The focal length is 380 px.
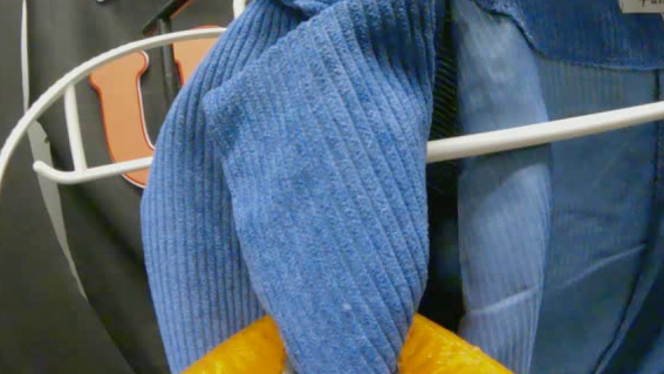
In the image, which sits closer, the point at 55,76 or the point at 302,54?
the point at 302,54

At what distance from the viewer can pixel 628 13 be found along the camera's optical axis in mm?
101

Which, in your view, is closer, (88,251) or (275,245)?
(275,245)

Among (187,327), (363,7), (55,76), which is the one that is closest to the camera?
(363,7)

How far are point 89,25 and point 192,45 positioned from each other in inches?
10.57

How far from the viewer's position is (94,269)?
2.301 feet

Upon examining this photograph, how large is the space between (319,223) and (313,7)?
0.217 feet

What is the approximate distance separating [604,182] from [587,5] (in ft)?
0.281

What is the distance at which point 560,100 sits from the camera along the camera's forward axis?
0.392ft

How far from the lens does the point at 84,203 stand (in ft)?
2.176

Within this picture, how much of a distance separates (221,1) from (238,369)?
628 millimetres

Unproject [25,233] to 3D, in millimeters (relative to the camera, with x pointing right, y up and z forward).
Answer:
(-604, -132, 554)

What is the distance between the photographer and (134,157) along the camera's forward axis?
24.78 inches

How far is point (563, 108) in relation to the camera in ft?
0.394

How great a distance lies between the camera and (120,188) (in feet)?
2.125

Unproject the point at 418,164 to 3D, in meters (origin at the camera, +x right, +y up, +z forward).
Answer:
(0.023, 0.006, 0.096)

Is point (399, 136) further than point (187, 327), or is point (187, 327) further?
point (187, 327)

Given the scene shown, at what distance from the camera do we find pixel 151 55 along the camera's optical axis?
0.577 meters

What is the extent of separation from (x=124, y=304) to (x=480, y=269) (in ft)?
2.740

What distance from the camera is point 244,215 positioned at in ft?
0.333

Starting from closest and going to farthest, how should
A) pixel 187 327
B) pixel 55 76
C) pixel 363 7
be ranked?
pixel 363 7 → pixel 187 327 → pixel 55 76

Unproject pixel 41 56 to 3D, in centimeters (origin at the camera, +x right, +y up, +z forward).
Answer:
(-63.0, 28.7, 57.8)

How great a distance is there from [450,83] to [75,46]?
0.776 m
